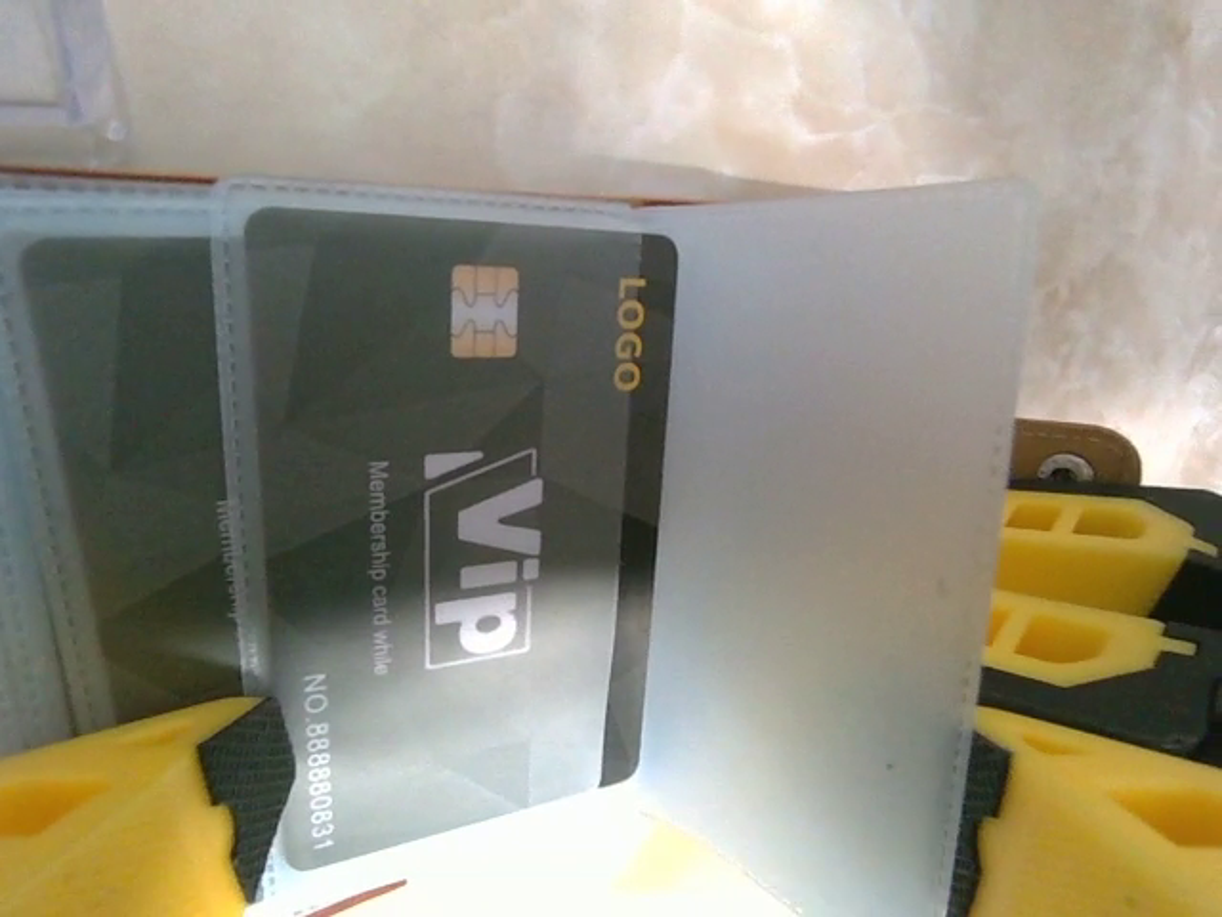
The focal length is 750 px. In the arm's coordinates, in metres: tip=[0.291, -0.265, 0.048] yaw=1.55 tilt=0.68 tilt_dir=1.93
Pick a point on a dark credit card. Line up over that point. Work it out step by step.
Dark credit card: at (459, 554)
Where the gripper would land: (524, 677)
Gap right in the picture ≈ -0.009 m
Gap up in the picture ≈ 0.021 m
Picture right, in the arm's axes = (cos(yaw), sin(yaw)) = (cos(1.55), sin(1.55)) = (0.021, 1.000)
Picture up, in the arm's axes = (-sin(yaw), cos(yaw)) = (-1.000, 0.021)
Move = gap right × picture right + gap up × picture up = -0.009 × (0.021, 1.000) + 0.021 × (-1.000, 0.021) = (-0.021, -0.009) m
Target = tip + move = (0.291, -0.265) + (-0.021, -0.009) = (0.270, -0.274) m
Length of the move = √((-0.021)² + (-0.009)²) = 0.023 m
Already lined up (within 0.02 m)? 0.023 ≥ 0.02, so no
